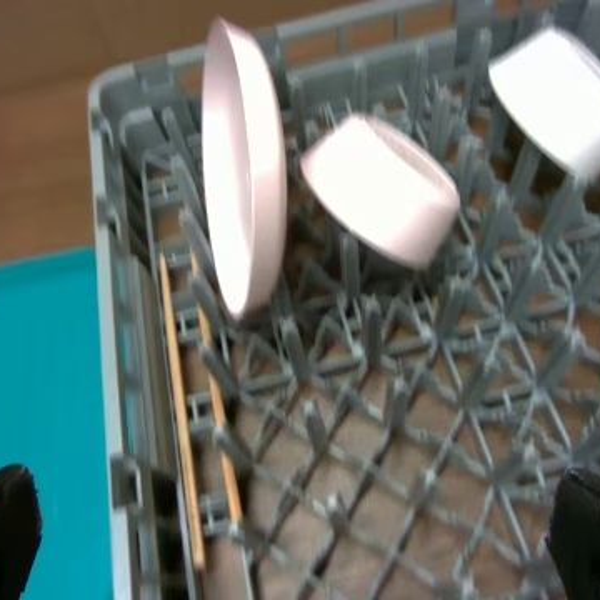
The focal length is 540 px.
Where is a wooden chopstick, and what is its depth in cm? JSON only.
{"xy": [167, 284], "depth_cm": 44.2}
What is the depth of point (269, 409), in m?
0.390
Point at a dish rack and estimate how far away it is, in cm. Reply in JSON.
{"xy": [334, 519], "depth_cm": 34.1}
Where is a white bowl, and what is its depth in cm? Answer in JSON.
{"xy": [382, 184], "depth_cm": 33.5}
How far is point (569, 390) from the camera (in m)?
0.375
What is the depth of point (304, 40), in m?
0.455
